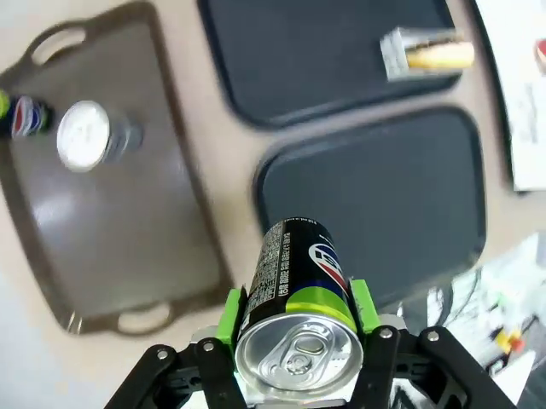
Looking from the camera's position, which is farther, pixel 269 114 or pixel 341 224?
pixel 341 224

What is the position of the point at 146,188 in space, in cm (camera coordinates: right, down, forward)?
(-15.4, -2.5, 35.4)

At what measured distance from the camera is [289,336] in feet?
0.375

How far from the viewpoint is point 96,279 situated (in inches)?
14.73

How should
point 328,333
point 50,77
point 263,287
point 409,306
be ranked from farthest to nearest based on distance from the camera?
point 409,306, point 50,77, point 263,287, point 328,333

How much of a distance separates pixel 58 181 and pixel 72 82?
5.10 inches

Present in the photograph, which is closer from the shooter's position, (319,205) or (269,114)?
(269,114)

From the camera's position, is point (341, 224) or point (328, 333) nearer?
point (328, 333)

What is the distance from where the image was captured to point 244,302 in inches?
5.84

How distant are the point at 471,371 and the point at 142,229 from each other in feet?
1.211

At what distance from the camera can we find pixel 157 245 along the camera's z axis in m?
0.373

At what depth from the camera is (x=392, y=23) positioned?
13.09 inches

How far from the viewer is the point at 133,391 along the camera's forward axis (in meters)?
0.087

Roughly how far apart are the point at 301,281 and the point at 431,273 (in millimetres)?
388

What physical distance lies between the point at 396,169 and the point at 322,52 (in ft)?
0.581

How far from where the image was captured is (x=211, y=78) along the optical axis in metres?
0.335

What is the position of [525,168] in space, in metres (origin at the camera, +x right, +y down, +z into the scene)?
(0.421, -0.068, 0.390)

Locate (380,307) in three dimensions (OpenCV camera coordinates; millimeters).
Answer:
(162, 149, 434)

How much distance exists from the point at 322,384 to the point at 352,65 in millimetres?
348

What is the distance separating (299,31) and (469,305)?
2.426 feet

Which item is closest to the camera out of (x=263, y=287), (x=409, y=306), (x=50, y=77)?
(x=263, y=287)

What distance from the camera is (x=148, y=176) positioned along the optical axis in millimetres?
352

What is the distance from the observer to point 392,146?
1.235 ft
